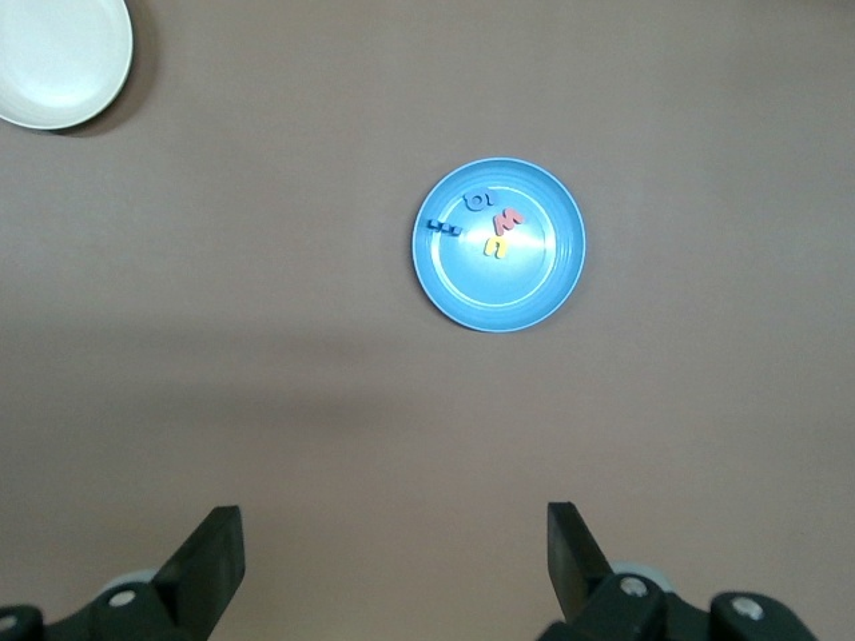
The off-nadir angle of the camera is 5 degrees.
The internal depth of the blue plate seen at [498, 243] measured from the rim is 18 mm.
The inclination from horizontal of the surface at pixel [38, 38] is 1 degree.
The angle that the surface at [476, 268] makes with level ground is 1 degree.
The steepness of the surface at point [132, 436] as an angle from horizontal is 0 degrees.
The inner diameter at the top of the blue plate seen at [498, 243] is 185 mm.
